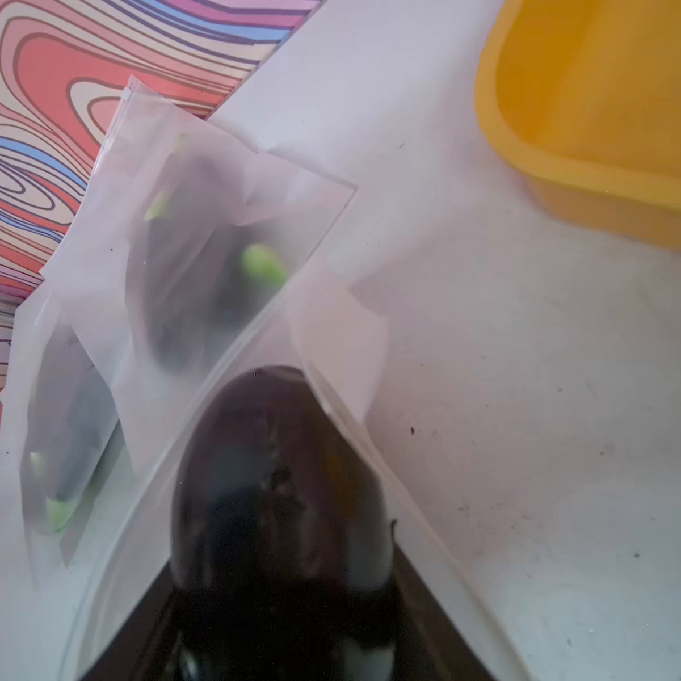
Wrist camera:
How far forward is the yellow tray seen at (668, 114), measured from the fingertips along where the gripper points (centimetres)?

Looks like 12.8 centimetres.

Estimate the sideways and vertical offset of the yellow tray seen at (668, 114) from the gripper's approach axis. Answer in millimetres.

Move 164 millimetres right and 95 millimetres up.

